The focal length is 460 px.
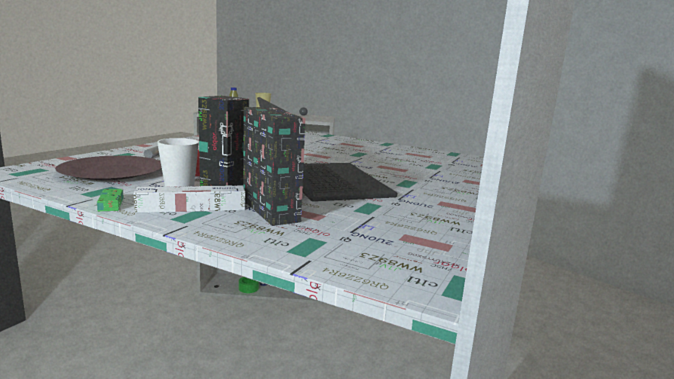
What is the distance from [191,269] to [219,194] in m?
1.96

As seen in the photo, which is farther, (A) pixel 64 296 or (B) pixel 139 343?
(A) pixel 64 296

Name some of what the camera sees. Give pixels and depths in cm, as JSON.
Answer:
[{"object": "box", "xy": [221, 140], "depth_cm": 95.4}, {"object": "cup", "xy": [179, 160], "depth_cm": 100.3}, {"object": "plate", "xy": [108, 167], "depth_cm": 118.8}]

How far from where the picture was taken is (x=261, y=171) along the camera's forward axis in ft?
2.94

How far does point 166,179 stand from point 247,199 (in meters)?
0.20

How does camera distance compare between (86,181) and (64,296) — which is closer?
(86,181)

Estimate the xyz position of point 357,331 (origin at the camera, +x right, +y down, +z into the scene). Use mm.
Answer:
(99, 677, 2221)

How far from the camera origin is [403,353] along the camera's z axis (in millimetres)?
2072

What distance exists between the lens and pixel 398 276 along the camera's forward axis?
70.0cm

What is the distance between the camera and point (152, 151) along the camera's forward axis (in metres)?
1.32

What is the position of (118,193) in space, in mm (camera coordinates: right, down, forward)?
(-440, 8, 938)

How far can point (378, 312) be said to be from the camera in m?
0.63

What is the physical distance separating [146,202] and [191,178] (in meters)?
0.16

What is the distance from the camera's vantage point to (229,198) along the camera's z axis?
0.93m

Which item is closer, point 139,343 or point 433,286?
point 433,286

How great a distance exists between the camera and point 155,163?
121.2cm

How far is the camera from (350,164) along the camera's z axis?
1359 mm

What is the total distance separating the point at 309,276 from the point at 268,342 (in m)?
1.54
